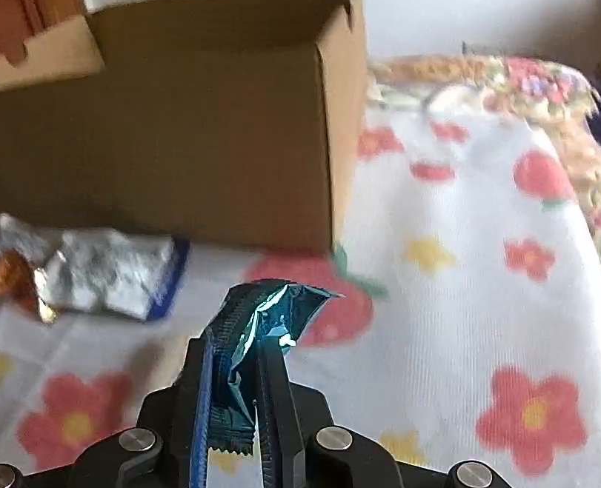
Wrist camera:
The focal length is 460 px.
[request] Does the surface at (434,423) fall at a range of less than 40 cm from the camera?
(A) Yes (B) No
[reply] (A) Yes
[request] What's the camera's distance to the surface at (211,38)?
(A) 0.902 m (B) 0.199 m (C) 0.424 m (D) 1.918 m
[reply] (C) 0.424 m
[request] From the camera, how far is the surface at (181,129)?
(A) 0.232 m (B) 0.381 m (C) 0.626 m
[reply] (A) 0.232 m
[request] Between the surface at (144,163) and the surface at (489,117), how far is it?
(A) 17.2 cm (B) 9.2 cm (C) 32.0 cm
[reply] (C) 32.0 cm
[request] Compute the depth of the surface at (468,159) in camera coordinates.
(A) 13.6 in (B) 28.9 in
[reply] (A) 13.6 in
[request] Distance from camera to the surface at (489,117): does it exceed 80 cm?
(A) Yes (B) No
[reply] (B) No
